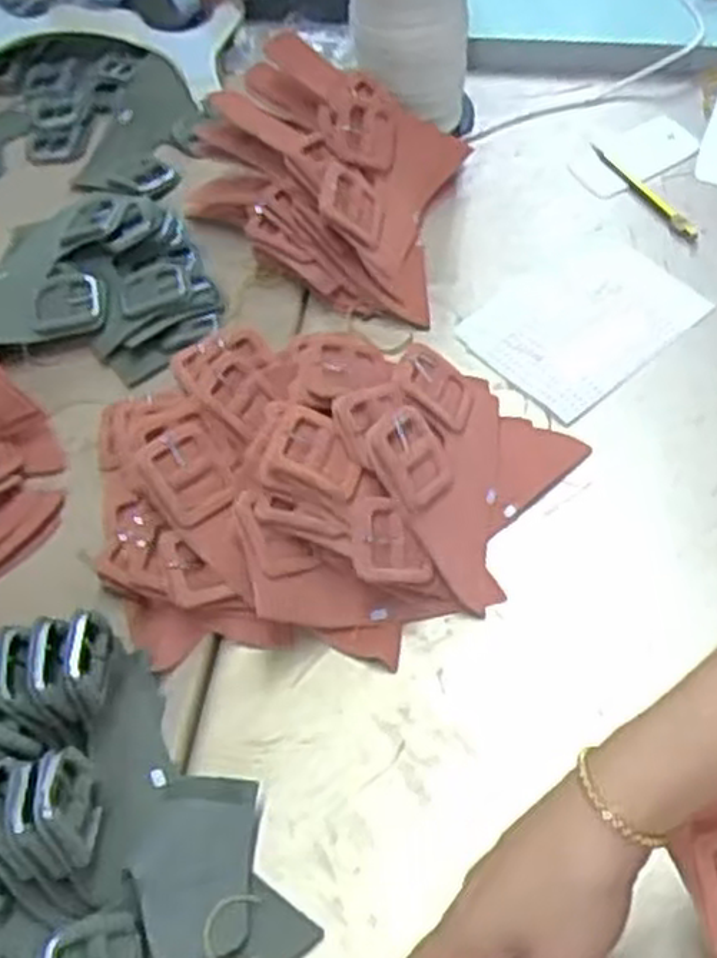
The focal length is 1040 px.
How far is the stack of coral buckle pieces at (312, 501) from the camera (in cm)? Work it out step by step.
Endpoints: (100, 454), (589, 454)
Real span: about 29.0 cm
Span in the image = 589 - 100 = 489 px
Depth = focal length * real span / span in the image = 1040 * 29.0 / 489 = 61.7 cm
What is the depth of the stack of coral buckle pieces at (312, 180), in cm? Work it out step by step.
Endpoints: (198, 130), (426, 277)
Real span: about 19.7 cm
Span in the image = sqrt((426 - 198)^2 + (277 - 130)^2) = 271 px
Depth = focal length * real span / span in the image = 1040 * 19.7 / 271 = 75.6 cm
